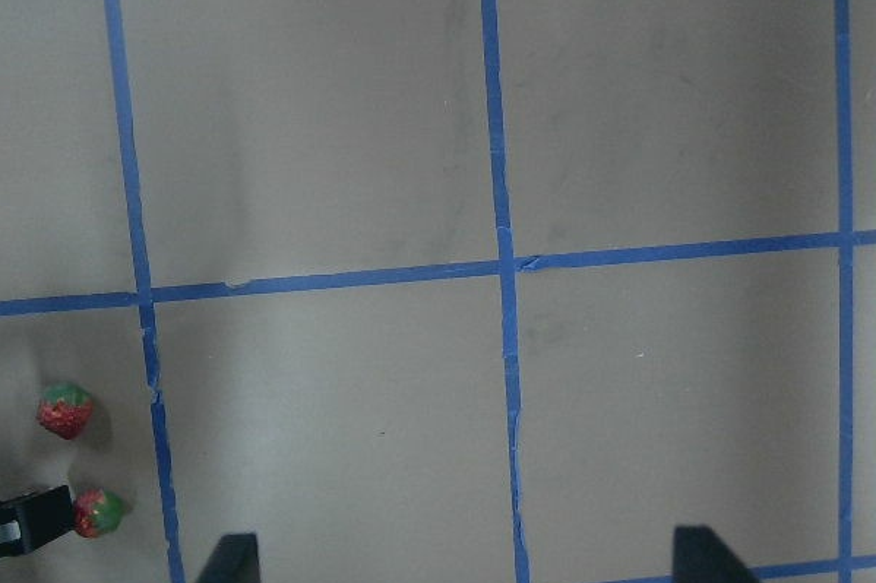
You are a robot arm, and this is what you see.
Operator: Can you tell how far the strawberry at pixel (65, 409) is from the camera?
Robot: Around 16.9 inches.
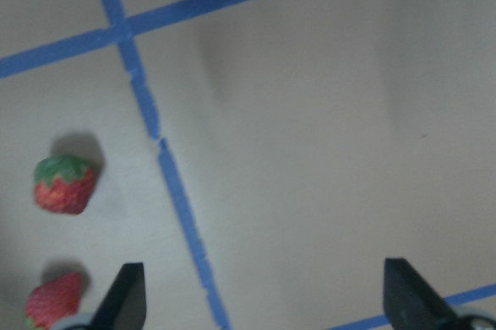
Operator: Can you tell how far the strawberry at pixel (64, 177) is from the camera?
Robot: Around 8.0 inches.
